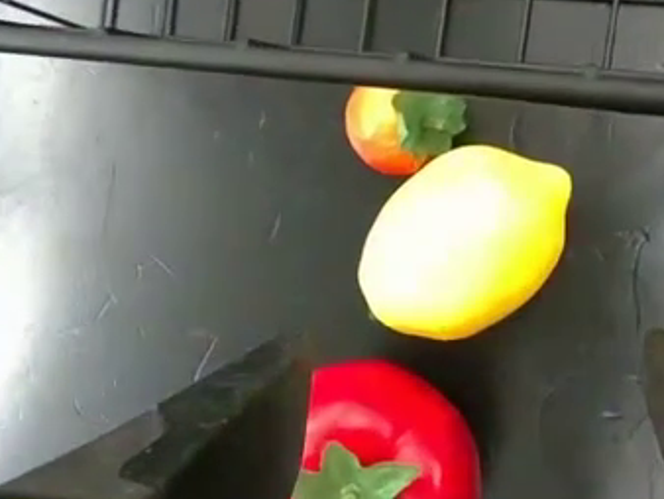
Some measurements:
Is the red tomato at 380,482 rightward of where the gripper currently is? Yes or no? No.
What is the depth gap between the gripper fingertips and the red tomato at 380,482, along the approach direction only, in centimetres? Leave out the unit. 3.8
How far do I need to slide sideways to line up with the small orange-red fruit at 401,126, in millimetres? 17 left
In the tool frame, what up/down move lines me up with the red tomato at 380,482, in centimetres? 5.9 down
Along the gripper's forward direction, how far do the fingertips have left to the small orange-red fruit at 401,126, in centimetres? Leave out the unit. 9.5
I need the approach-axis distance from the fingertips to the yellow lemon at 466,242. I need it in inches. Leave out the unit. 2.6
